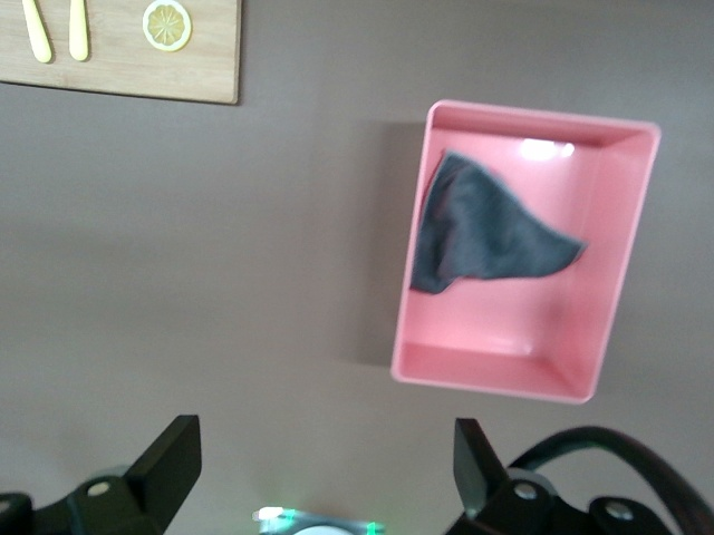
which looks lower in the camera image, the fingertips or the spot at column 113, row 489 the spot at column 113, row 489
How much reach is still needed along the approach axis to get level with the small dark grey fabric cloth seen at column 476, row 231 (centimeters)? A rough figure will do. 41 cm
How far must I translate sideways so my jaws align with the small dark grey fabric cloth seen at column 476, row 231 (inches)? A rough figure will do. right by 7 in
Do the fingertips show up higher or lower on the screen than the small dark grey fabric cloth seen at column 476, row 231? lower
